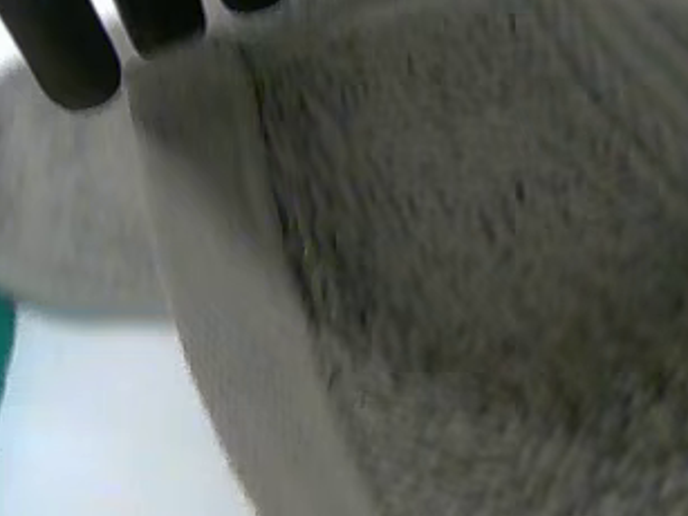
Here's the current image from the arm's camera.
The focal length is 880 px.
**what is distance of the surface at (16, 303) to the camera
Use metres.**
0.245

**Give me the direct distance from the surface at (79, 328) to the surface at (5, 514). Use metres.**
0.047

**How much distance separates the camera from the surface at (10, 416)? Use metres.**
0.233

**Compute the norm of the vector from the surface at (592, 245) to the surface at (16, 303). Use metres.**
0.165

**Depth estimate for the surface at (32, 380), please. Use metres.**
0.234

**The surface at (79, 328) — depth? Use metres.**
0.229

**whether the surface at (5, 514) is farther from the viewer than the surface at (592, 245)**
Yes.

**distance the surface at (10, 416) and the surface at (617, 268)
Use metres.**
0.162

